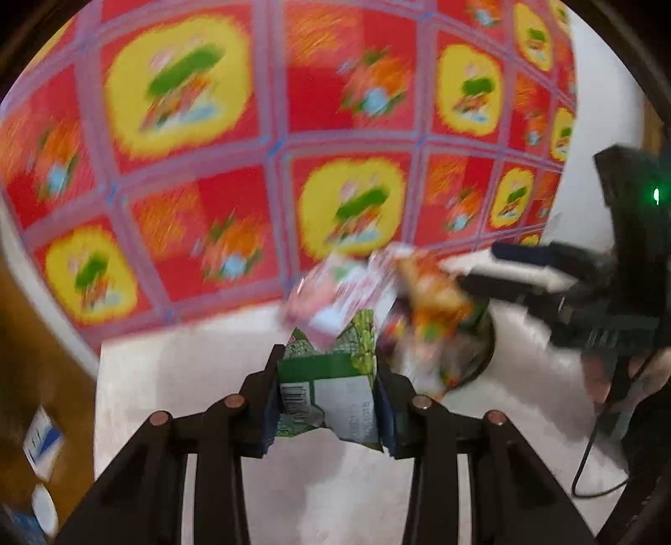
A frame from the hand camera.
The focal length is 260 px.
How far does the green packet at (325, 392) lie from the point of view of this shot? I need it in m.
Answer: 0.090 m.
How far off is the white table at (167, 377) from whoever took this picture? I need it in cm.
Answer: 19.4 cm.
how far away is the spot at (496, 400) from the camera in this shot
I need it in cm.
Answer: 16.9 cm.
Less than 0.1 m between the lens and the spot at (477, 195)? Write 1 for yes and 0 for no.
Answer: 0
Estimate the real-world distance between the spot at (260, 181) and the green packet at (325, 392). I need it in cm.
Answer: 17.8 cm.
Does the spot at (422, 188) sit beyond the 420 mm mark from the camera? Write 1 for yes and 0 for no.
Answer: 0
